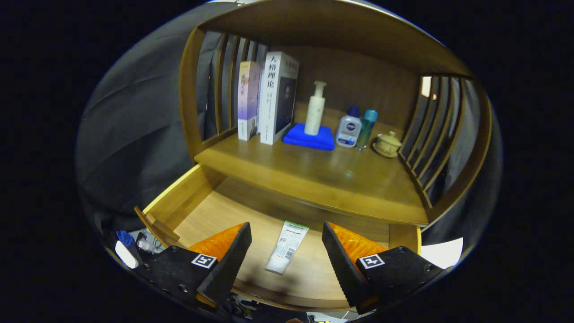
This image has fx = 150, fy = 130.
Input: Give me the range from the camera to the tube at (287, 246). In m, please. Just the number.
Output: 0.240
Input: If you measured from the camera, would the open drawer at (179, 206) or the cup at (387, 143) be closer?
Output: open drawer
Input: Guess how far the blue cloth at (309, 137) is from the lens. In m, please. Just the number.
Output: 0.363
